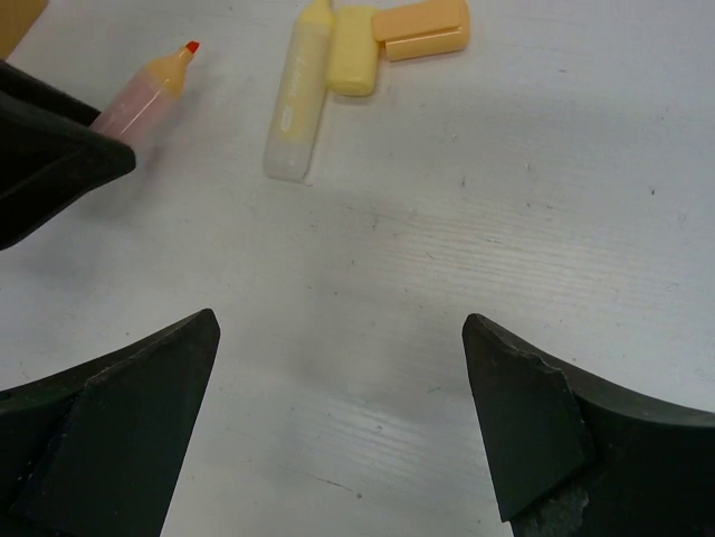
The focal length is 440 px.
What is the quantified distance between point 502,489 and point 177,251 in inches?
7.87

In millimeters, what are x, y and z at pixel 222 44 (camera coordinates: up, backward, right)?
(129, -242, -75)

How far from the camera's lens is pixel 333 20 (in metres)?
0.22

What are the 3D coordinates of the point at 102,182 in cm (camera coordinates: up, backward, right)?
(4.5, -21.0, -12.4)

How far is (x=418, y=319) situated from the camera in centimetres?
20.9

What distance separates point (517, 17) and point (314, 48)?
99 mm

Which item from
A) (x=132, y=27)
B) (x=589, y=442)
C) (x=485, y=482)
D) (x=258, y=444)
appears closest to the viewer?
(x=589, y=442)

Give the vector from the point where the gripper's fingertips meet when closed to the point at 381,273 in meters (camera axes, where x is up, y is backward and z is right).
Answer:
(0.017, -0.065, 0.018)

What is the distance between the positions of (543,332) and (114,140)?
21.8 centimetres

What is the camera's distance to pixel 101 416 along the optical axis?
84 millimetres

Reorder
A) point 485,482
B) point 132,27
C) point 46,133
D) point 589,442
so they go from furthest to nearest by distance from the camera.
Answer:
1. point 132,27
2. point 485,482
3. point 46,133
4. point 589,442

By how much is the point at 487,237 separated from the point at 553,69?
3.32 inches

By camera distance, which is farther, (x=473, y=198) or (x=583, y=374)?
(x=473, y=198)

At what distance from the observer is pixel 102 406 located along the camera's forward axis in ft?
0.28

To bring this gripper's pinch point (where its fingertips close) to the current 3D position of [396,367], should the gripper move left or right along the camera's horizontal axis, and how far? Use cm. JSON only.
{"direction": "right", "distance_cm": 2.5}

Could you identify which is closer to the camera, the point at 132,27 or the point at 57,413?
the point at 57,413

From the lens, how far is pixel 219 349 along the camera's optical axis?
0.23 metres

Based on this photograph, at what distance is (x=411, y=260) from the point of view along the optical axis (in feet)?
0.69

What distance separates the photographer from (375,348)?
213 millimetres

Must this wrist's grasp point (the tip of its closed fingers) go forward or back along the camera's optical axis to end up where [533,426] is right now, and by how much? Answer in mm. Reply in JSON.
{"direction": "back", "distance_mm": 57}

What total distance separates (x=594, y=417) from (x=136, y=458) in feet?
0.31

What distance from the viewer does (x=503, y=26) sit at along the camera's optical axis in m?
0.21

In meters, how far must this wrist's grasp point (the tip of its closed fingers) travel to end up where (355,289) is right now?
0.07

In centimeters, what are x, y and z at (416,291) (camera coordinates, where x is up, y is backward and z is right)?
(-0.8, -21.0, 2.8)

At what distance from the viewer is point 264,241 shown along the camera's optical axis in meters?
0.23

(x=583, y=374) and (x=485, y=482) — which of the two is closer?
(x=583, y=374)

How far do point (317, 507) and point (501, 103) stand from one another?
214 mm
